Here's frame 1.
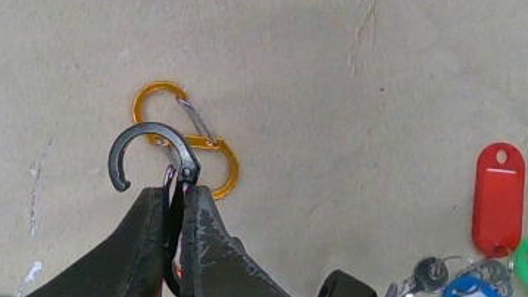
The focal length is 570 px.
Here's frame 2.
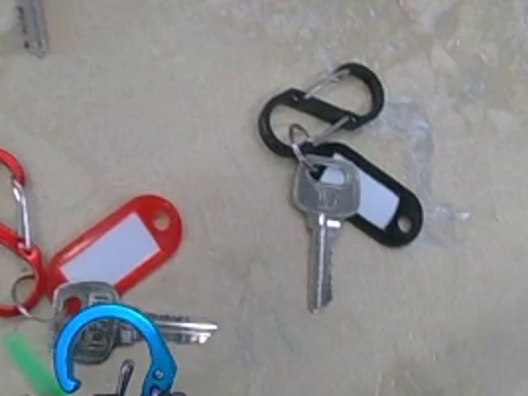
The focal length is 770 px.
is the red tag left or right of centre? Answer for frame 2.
Left
